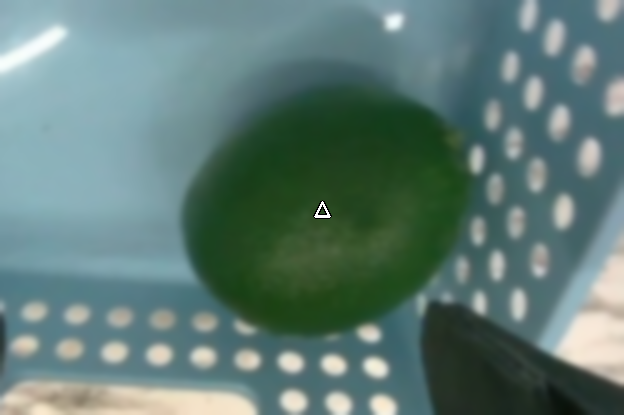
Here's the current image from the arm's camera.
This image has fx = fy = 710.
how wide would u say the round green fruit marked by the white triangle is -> Just about 0.079 metres.
